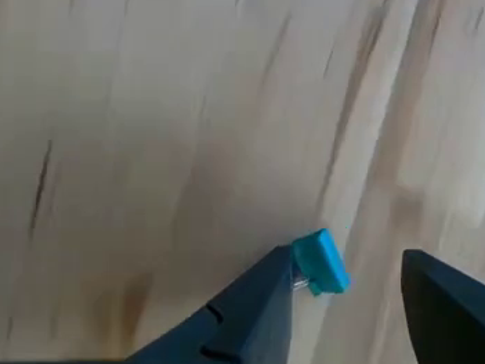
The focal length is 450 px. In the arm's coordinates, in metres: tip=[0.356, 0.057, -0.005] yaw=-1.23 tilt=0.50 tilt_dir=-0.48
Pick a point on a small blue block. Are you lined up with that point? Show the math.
Small blue block: pixel (319, 263)
Spot straight below the gripper: (350, 264)
Offset right in the picture ~ -0.008 m
Offset up in the picture ~ 0.001 m
Picture right, in the arm's axes = (cos(yaw), sin(yaw)) = (cos(-1.23), sin(-1.23)) = (0.334, -0.942)
Picture up, in the arm's axes = (-sin(yaw), cos(yaw)) = (0.942, 0.334)
Move = offset right * picture right + offset up * picture up = -0.008 * (0.334, -0.942) + 0.001 * (0.942, 0.334) = (-0.002, 0.008) m
Goal = tip + move = (0.356, 0.057) + (-0.002, 0.008) = (0.354, 0.065) m
Length of the move = sqrt((-0.002)**2 + 0.008**2) = 0.008 m
Lined up (within 0.02 m)? 0.008 < 0.02, so yes
